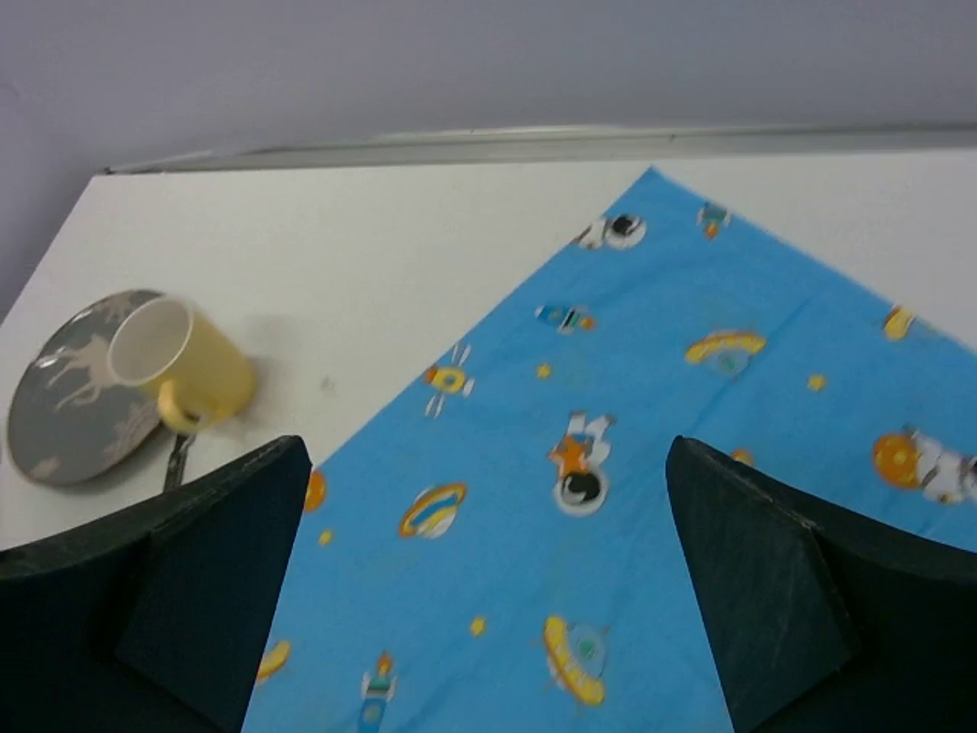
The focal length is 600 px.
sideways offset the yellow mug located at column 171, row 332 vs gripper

left 0.264 m

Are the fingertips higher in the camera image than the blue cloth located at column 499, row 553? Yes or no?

yes

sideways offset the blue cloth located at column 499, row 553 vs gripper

right 0.011 m

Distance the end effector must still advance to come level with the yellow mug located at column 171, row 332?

0.266 m

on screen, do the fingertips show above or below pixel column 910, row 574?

above

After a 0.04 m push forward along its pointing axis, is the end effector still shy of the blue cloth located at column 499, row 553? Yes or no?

yes

